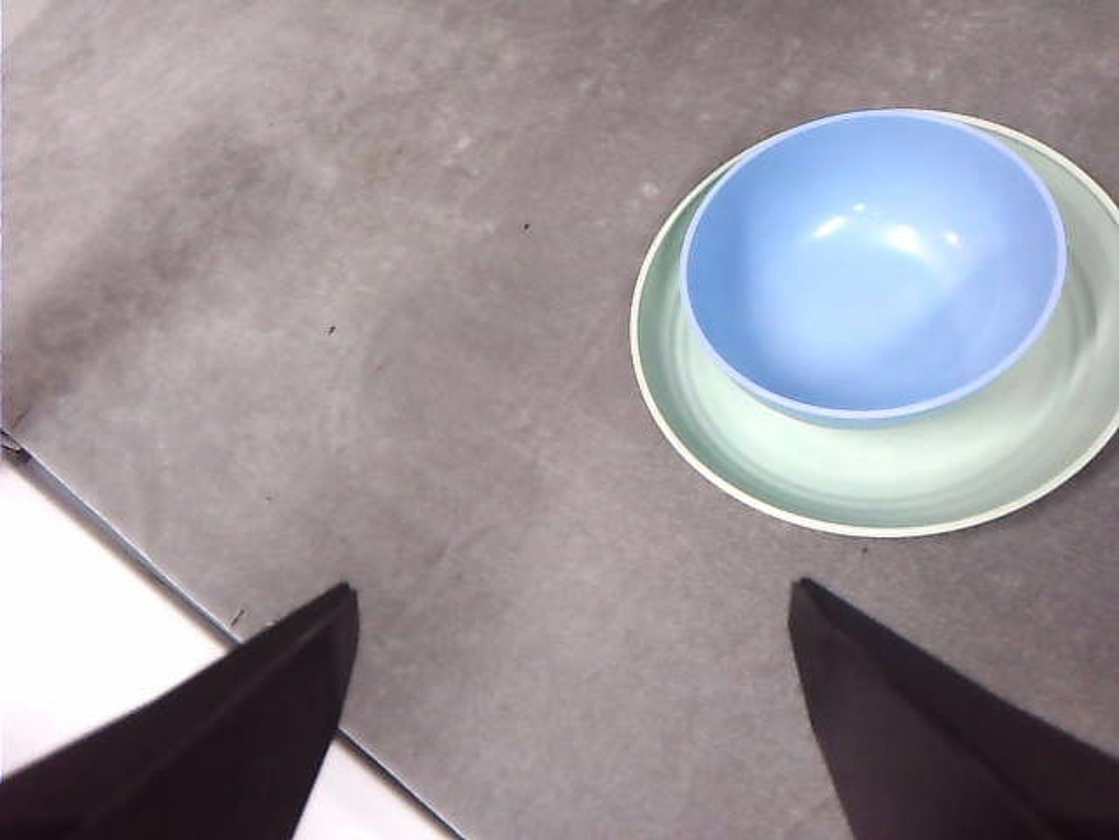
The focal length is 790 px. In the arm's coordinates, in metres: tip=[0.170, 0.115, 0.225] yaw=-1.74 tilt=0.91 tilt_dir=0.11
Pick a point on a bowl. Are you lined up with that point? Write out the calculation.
Bowl: pixel (871, 263)
Spot straight below the gripper: (751, 747)
Offset right in the picture ~ 0.073 m
Offset up in the picture ~ 0.200 m
Picture right, in the arm's axes = (cos(yaw), sin(yaw)) = (cos(-1.74), sin(-1.74)) = (-0.168, -0.986)
Picture up, in the arm's axes = (-sin(yaw), cos(yaw)) = (0.986, -0.168)
Move = offset right * picture right + offset up * picture up = 0.073 * (-0.168, -0.986) + 0.200 * (0.986, -0.168) = (0.185, -0.106) m
Goal = tip + move = (0.170, 0.115) + (0.185, -0.106) = (0.355, 0.009) m
Distance to move = sqrt(0.185**2 + (-0.106)**2) = 0.213 m
Lined up (within 0.02 m)? 0.213 >= 0.02, so no
